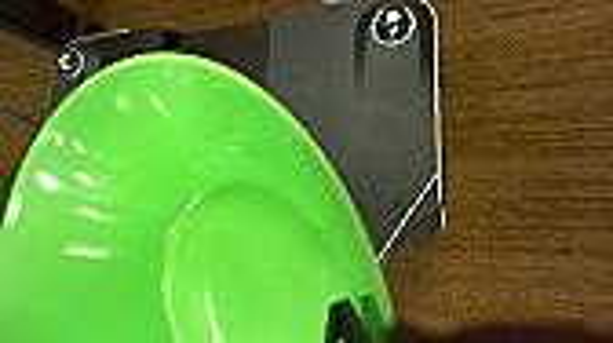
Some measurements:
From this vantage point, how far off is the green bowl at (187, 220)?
0.186 m
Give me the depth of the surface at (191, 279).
0.182 m
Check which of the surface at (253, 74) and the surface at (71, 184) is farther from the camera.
the surface at (253, 74)
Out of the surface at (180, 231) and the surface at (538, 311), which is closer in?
the surface at (180, 231)
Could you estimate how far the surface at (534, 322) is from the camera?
0.626 m
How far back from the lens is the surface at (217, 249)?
0.177 m
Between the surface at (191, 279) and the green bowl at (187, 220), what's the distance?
0.032 m
